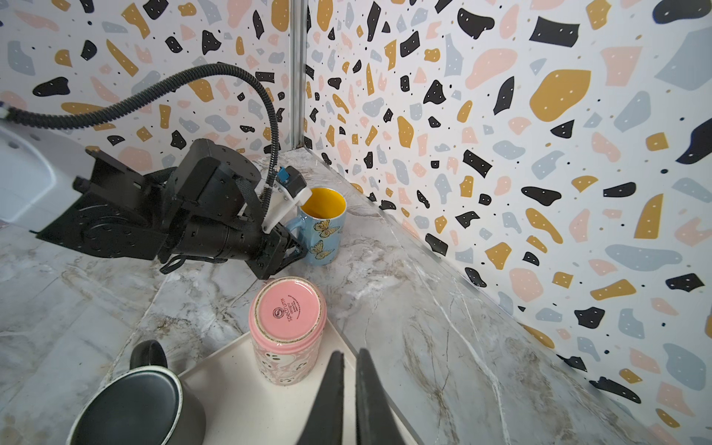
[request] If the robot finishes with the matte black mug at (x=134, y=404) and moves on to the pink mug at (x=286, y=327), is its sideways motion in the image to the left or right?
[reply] right
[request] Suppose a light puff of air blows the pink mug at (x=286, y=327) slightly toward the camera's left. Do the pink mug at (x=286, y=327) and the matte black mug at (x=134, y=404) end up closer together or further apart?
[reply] closer together
